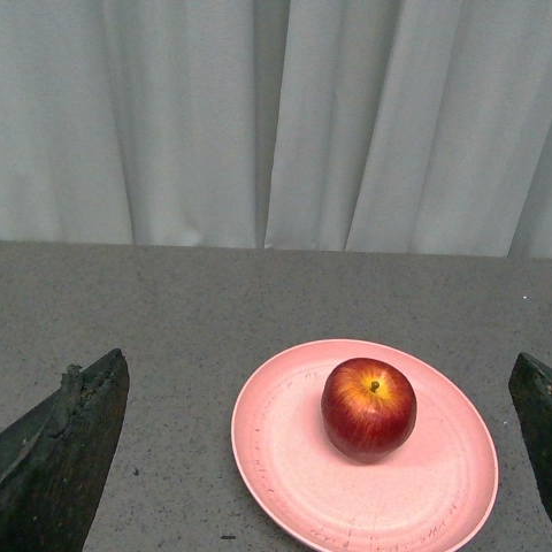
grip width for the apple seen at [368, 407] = 7.7cm
